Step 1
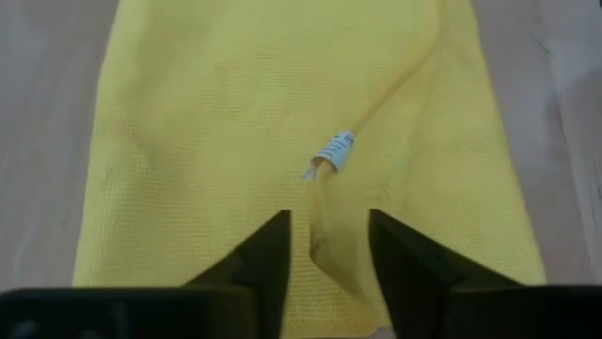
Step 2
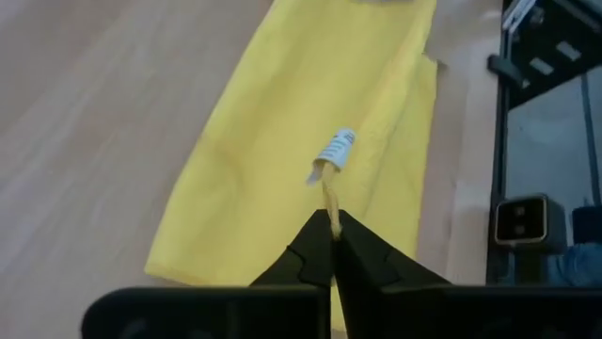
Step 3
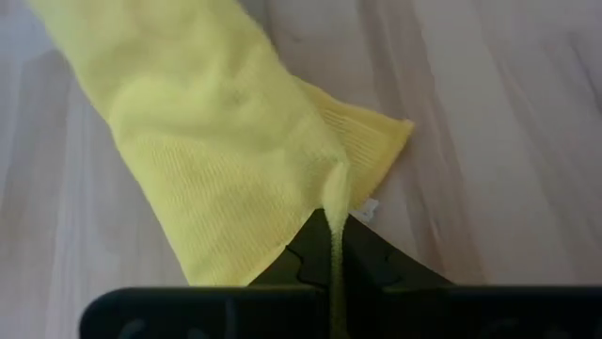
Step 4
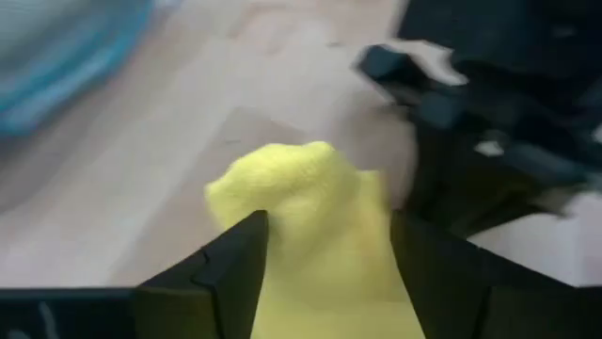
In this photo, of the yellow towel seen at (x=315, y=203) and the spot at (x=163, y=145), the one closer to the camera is the yellow towel seen at (x=315, y=203).
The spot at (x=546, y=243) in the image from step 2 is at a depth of 240 millimeters.
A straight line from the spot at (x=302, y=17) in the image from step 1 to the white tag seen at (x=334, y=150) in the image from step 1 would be 82 millimeters long.
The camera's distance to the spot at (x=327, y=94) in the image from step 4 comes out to 218 millimeters.
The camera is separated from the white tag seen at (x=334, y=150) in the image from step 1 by 143 millimeters.
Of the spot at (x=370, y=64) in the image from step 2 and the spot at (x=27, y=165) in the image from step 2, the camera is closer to the spot at (x=27, y=165) in the image from step 2.
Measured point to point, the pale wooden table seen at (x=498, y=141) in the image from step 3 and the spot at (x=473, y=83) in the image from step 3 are 26 millimeters apart.
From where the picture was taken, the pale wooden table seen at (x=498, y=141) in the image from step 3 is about 112 millimeters away.
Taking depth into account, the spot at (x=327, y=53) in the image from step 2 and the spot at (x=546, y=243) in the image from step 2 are 244 millimeters apart.
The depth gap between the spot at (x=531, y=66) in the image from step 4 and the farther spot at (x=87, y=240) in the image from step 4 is 48 millimeters.
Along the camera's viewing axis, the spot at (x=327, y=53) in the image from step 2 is 288 millimeters out.
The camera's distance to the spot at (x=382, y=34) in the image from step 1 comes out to 171 millimeters.
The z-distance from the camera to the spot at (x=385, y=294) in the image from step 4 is 146 millimeters.
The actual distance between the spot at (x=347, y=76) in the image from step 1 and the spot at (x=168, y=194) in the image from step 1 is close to 105 millimeters.
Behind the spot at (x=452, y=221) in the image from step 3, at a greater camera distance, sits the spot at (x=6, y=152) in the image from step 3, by 91 millimeters.
